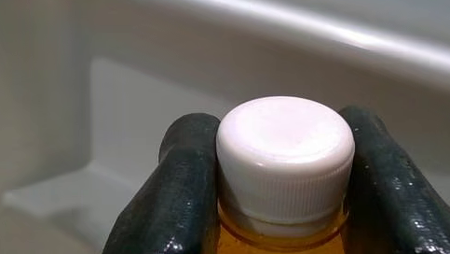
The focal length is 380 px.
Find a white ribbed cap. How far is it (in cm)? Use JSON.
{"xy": [285, 144], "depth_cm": 7.3}
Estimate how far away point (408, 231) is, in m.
0.059
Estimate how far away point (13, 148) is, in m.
0.307
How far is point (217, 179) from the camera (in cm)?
7.6
